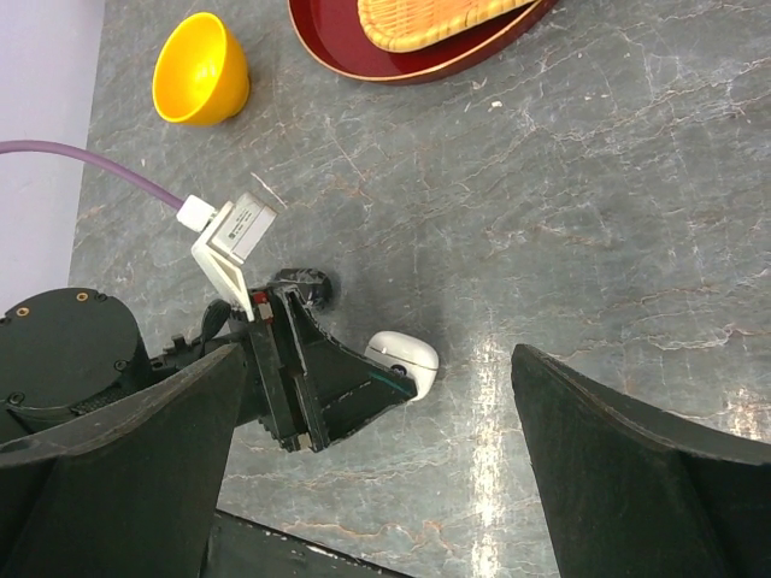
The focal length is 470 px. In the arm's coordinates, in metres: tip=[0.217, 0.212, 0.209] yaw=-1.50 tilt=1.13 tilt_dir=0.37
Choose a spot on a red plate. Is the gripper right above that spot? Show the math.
Red plate: pixel (328, 27)
Spot straight below the gripper: (536, 364)
Error right in the picture ≈ -0.168 m
Error up in the picture ≈ 0.319 m
Picture right, in the arm's axes = (cos(yaw), sin(yaw)) = (cos(-1.50), sin(-1.50)) = (0.071, -0.997)
Picture up, in the arm's axes = (-sin(yaw), cos(yaw)) = (0.997, 0.071)
Move = error right × picture right + error up × picture up = -0.168 × (0.071, -0.997) + 0.319 × (0.997, 0.071) = (0.306, 0.190) m
Goal = tip + move = (0.217, 0.212) + (0.306, 0.190) = (0.523, 0.402) m
Length of the move = √(0.306² + 0.190²) = 0.360 m
Lined up (within 0.02 m)? 0.360 ≥ 0.02, so no
